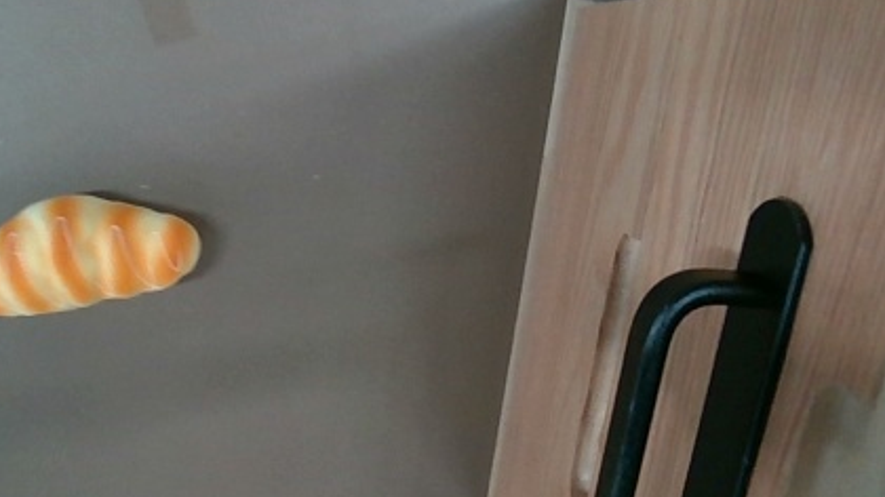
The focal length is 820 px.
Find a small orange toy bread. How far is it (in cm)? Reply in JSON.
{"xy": [79, 251], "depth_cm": 43.4}
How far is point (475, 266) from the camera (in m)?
0.48
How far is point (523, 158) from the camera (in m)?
0.46
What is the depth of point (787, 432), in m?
0.21
